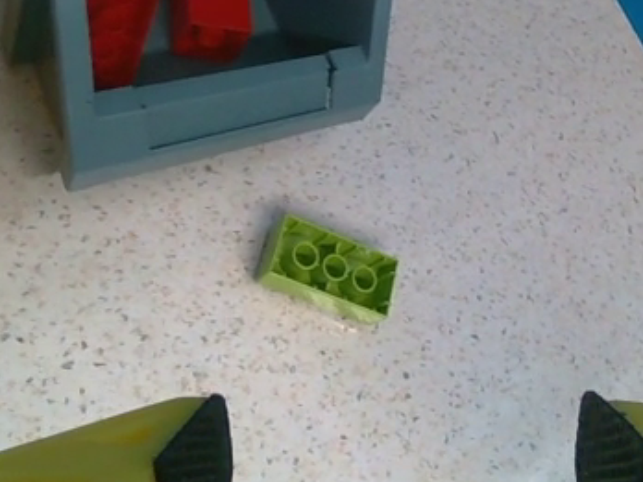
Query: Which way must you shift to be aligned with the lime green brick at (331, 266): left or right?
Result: left
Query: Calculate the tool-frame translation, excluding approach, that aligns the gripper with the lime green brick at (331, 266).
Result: 37 mm left, 130 mm down
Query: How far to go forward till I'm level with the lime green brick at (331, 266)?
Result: 227 mm
